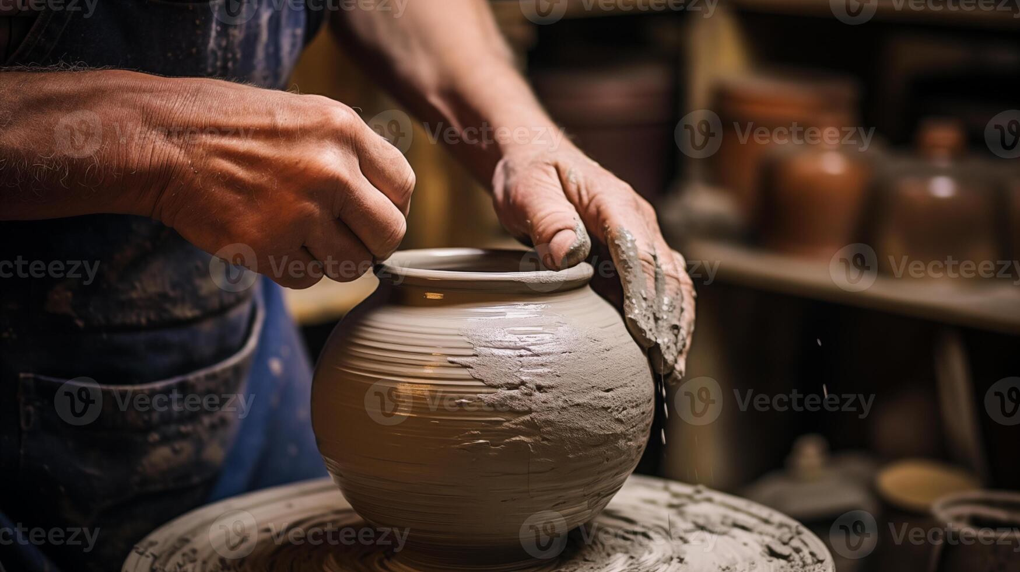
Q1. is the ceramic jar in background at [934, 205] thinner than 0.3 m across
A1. yes

